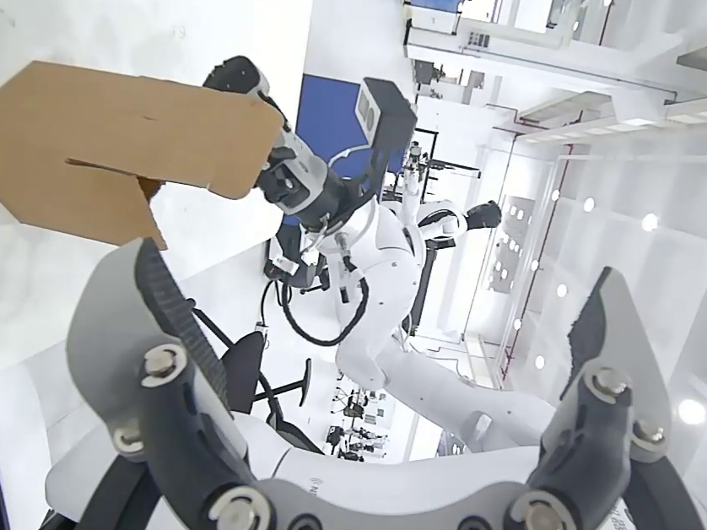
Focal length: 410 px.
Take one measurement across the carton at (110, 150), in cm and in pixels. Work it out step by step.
Physical span ≈ 11.1 cm
Endpoints: (94, 241), (124, 75)
Apparent span = √((124 - 94)² + (241 - 75)²) = 169 px
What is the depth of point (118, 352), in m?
0.075
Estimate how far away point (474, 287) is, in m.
6.905
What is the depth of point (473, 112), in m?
6.676
